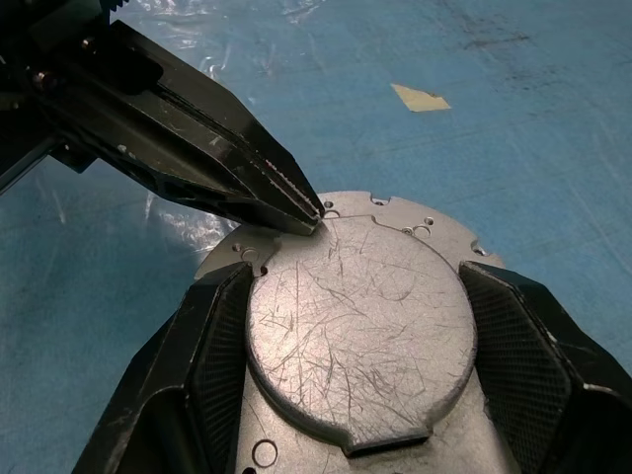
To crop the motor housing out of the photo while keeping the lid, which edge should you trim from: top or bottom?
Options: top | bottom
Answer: top
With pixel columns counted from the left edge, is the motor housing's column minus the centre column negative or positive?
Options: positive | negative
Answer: positive
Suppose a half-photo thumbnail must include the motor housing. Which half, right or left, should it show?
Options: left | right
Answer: right
